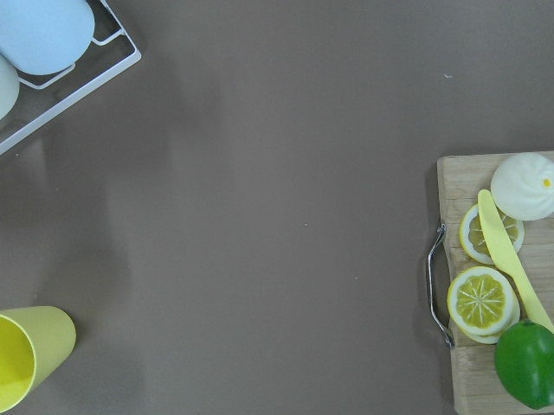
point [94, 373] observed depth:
37.4 cm
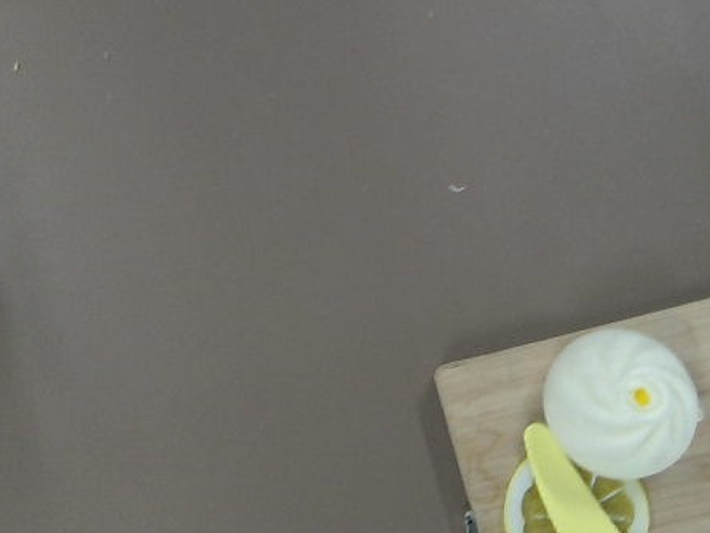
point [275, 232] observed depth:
35.6 cm
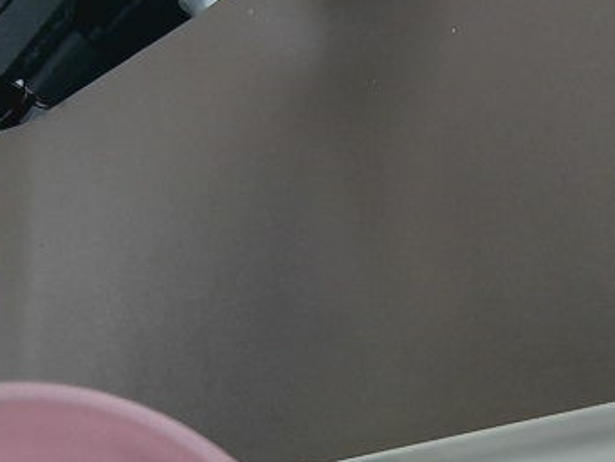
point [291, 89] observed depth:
43.8 cm
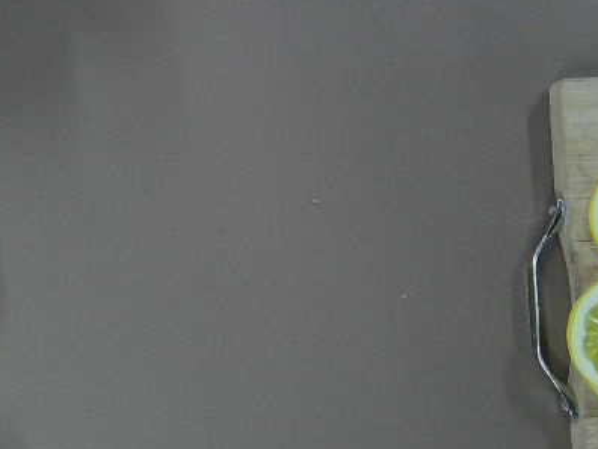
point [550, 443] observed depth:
38.1 cm
